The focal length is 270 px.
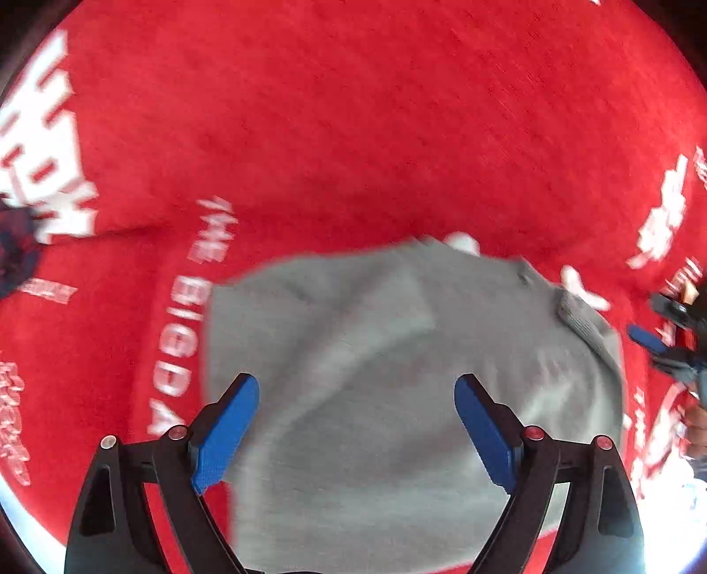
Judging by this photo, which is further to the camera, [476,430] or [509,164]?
[509,164]

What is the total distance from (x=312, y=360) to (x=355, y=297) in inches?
2.37

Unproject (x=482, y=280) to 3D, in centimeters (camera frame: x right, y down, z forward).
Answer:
(12.0, -1.9, 23.5)

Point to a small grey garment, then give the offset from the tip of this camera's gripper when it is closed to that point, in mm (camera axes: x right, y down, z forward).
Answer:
(376,353), offset (17, 5, 69)

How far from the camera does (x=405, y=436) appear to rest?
17.6 centimetres

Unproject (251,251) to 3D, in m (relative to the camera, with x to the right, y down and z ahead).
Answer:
(-0.100, -0.047, 0.252)

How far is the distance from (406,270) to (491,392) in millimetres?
127

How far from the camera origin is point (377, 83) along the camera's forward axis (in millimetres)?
133

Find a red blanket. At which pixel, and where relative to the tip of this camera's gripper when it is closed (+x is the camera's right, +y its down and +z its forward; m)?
(354, 133), offset (0.001, -0.155, 0.039)

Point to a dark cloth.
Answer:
(16, 252)

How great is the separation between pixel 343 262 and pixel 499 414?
0.173 m

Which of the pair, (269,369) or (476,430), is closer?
(476,430)

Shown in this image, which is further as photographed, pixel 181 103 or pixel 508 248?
pixel 508 248

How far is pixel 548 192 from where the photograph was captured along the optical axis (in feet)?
0.654

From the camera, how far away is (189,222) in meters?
0.256

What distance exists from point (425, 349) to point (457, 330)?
3.4cm

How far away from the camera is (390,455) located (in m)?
0.169

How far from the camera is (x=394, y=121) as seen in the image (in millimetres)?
159

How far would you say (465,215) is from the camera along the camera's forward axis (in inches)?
9.59

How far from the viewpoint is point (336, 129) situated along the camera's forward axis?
0.166 metres
